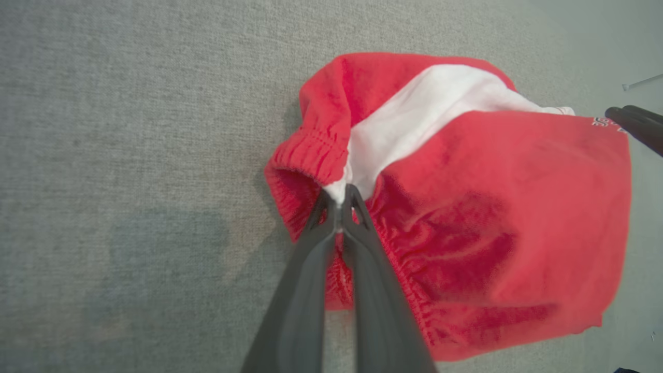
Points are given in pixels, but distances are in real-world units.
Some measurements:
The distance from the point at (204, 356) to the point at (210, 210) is 6 cm.
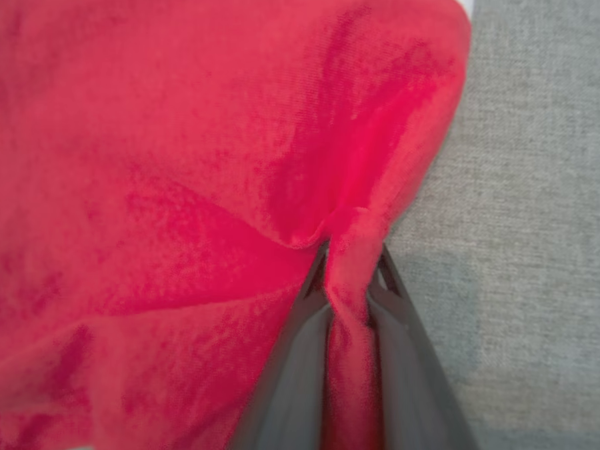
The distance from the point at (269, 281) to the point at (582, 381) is 10 cm.
